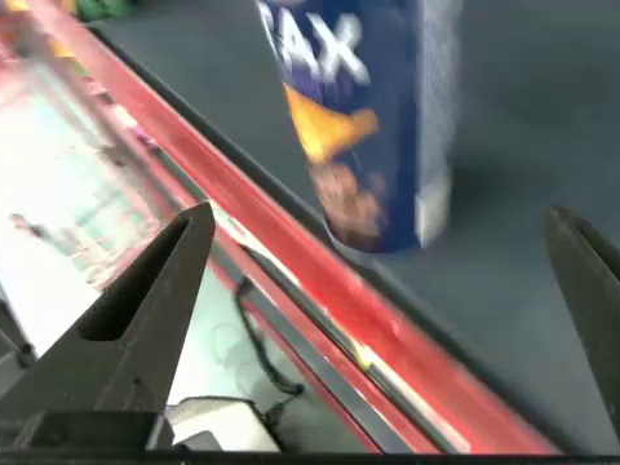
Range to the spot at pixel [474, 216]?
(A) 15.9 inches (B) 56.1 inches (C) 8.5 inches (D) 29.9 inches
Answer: (C) 8.5 inches
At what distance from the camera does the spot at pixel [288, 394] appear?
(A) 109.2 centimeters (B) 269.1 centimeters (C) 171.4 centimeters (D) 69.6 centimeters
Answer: (A) 109.2 centimeters
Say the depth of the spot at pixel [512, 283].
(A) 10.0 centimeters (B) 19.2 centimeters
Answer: (B) 19.2 centimeters
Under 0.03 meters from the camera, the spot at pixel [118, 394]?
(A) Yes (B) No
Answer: (B) No
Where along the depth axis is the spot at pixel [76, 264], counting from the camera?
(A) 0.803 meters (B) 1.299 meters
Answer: (B) 1.299 meters
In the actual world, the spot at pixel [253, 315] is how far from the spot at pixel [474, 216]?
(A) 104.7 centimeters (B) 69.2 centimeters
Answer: (A) 104.7 centimeters
